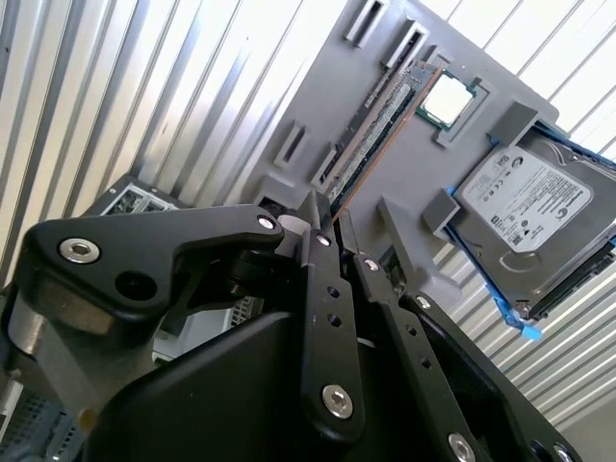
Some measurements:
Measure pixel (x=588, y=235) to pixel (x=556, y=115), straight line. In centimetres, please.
15.5
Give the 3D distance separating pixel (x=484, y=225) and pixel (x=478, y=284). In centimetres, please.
14.5
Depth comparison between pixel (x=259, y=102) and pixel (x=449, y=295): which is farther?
pixel (x=259, y=102)
